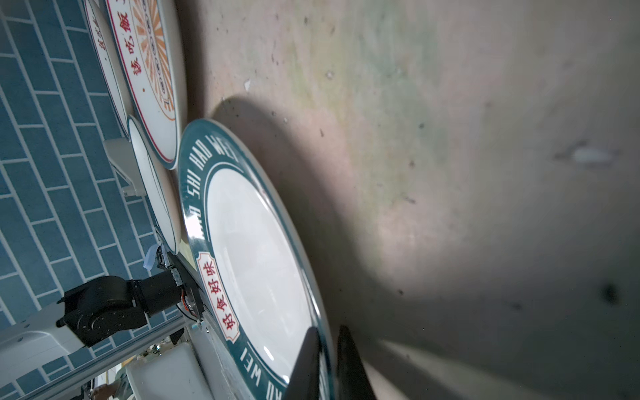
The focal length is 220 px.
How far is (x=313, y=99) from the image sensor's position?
7.5cm

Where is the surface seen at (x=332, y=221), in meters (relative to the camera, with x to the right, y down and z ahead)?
(0.003, 0.004, 0.083)

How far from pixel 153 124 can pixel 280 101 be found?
0.199 metres

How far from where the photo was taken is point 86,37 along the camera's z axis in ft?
1.701

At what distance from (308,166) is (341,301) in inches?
2.06

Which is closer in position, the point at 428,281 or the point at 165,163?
the point at 428,281

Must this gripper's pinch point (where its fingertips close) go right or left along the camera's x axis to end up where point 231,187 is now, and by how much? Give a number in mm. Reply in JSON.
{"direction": "left", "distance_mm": 51}

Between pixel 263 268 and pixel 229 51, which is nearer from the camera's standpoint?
pixel 229 51

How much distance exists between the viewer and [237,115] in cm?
11.5

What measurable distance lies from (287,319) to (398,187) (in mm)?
96

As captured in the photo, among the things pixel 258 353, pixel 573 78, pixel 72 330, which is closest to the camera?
pixel 573 78

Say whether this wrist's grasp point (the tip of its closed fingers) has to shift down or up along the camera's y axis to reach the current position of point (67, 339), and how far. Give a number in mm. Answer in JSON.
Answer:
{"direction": "down", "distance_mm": 116}

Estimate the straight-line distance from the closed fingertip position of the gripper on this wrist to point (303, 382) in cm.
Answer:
3.0

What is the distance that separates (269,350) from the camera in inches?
5.92

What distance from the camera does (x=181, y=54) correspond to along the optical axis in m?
0.124

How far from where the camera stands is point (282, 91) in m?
0.085

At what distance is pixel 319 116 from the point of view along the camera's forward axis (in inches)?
2.96

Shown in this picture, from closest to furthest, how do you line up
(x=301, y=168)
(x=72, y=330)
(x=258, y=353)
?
1. (x=301, y=168)
2. (x=258, y=353)
3. (x=72, y=330)

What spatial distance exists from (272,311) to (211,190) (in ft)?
0.265

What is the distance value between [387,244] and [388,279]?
0.037 ft

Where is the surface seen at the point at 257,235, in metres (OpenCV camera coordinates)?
(-0.036, 0.014, 0.122)

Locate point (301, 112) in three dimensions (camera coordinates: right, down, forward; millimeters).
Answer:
(-8, -32, 81)

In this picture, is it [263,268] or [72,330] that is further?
[72,330]

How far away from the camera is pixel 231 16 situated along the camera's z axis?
0.317ft

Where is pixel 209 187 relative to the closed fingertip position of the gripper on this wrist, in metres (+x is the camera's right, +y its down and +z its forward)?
(-0.073, -0.063, 0.050)

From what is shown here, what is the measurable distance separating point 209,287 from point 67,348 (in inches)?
12.17

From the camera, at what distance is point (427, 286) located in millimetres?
62
